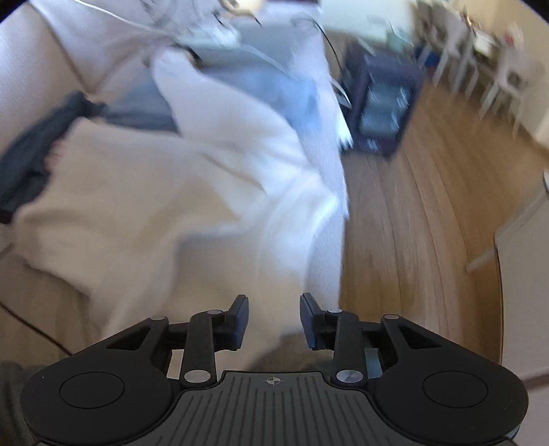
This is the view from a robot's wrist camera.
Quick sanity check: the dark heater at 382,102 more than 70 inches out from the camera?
Nope.
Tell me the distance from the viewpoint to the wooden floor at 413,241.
30.1 inches.
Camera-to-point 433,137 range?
47.0 inches.
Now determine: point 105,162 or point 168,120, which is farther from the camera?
Point 168,120.
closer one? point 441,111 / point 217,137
Point 217,137.
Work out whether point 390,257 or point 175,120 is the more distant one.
Point 390,257.
